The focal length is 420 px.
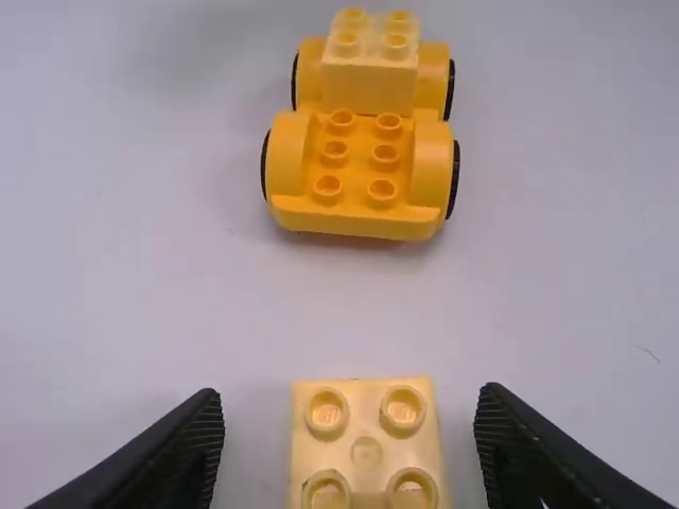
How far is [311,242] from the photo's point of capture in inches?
5.44

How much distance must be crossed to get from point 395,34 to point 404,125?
0.03 meters

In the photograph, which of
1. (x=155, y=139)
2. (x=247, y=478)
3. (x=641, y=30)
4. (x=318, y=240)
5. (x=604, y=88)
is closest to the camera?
(x=247, y=478)

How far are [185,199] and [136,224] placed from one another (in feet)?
0.06

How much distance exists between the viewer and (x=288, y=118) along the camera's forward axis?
0.13 m

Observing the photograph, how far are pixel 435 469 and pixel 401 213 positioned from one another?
67mm

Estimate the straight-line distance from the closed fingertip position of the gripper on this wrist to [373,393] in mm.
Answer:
9

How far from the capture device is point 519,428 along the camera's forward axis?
7.2 cm

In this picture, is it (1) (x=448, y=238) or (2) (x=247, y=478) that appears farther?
(1) (x=448, y=238)

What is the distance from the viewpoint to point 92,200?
5.88 inches

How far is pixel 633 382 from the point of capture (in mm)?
112

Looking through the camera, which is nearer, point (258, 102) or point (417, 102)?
point (417, 102)

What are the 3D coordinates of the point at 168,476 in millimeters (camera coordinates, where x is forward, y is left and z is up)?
(68, 30, -36)

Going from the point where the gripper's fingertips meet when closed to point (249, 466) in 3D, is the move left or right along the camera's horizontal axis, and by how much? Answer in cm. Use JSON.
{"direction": "left", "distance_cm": 2.4}

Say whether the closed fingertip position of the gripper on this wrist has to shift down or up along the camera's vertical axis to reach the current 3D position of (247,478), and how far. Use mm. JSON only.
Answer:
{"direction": "down", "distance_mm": 18}

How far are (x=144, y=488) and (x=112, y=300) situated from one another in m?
0.08

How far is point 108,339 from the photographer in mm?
118

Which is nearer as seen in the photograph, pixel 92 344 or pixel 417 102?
pixel 92 344

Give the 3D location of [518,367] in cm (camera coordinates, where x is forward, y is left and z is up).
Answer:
(11.4, -4.7, -3.0)

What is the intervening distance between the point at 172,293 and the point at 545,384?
0.11 metres

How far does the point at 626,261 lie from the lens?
134 millimetres

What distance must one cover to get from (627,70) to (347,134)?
155 mm

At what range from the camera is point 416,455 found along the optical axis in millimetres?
82

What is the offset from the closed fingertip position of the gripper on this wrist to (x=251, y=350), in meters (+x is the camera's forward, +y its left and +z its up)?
(0.022, 0.028, 0.009)

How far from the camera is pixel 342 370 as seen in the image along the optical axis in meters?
0.11

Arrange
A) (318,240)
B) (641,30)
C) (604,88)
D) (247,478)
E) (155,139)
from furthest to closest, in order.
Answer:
(641,30) > (604,88) > (155,139) > (318,240) > (247,478)

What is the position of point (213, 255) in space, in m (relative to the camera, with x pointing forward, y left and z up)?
(0.135, 0.044, 0.001)
